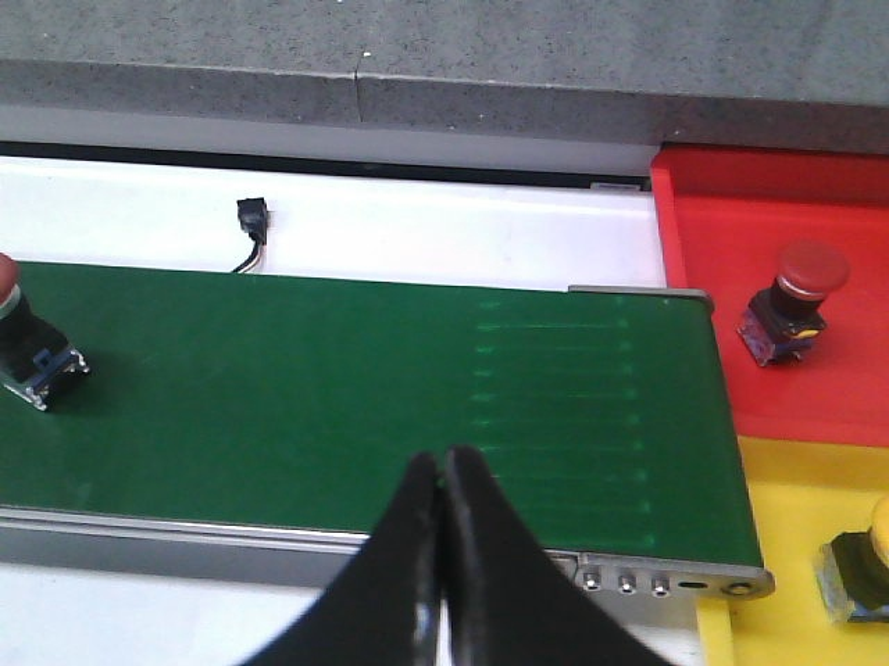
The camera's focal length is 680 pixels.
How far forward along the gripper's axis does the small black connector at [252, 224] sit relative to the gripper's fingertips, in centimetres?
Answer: The small black connector at [252, 224]: 40.0 centimetres.
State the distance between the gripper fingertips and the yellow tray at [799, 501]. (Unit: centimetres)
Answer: The gap is 32.5 centimetres.
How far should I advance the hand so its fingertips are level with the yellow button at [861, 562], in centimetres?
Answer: The yellow button at [861, 562] is 15.8 centimetres ahead.
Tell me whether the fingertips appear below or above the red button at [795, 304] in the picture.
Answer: The fingertips appear below the red button at [795, 304] in the picture.
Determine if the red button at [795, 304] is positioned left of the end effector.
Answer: no
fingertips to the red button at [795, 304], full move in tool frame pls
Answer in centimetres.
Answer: Shift 19.6 centimetres right, 5.9 centimetres down and 27.1 centimetres forward.
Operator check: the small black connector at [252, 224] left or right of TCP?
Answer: My answer: left.
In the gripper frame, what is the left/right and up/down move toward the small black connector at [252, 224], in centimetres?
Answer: Move 14.5 centimetres left and 4.3 centimetres down.
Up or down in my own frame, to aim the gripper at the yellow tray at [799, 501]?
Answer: Shift down.
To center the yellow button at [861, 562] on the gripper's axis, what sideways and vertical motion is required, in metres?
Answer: Go 0.187 metres right and 0.144 metres down.
